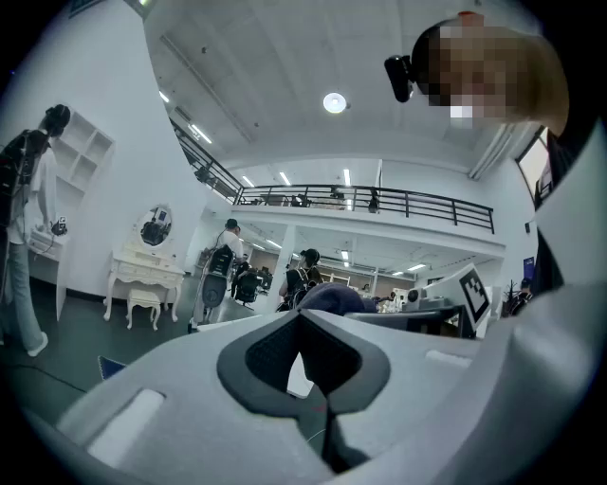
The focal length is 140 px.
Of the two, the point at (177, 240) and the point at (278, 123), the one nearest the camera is the point at (177, 240).
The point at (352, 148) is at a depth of 3.95 metres.
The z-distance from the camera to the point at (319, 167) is 5.56 metres.
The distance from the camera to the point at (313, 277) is 1.43 metres.
